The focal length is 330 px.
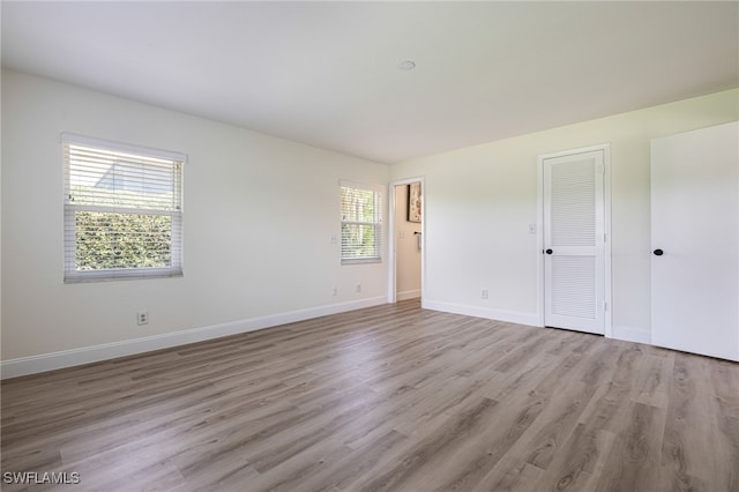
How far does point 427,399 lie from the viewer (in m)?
2.28

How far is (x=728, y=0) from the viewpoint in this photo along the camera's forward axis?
6.28ft

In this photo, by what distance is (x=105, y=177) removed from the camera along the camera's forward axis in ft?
10.2

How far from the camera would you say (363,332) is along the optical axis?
13.1 feet

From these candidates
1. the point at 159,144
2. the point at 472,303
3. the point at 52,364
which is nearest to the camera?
the point at 52,364

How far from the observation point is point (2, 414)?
6.88 feet

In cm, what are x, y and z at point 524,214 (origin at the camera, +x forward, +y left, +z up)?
(434, -203, 42)

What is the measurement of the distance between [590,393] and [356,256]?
12.1ft

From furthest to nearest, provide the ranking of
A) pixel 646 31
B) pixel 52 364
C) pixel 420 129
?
1. pixel 420 129
2. pixel 52 364
3. pixel 646 31

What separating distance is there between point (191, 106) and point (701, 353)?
18.0 ft

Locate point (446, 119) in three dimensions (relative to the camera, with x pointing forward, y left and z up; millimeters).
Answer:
(3725, -862, 1420)

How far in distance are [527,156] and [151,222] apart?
446 centimetres

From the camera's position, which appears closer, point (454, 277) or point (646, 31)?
point (646, 31)

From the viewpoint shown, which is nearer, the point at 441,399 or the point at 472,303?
the point at 441,399

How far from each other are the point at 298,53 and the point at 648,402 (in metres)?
3.43

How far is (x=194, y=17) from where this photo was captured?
2041 mm

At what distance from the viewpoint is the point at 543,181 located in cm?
417

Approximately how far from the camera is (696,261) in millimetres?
3102

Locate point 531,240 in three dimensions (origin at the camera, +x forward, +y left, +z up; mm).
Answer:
(4277, -2092, 67)

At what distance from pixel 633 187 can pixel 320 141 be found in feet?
12.2

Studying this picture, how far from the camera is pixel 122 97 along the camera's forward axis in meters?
3.17

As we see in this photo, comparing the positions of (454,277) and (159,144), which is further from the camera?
(454,277)

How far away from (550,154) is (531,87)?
1435 mm
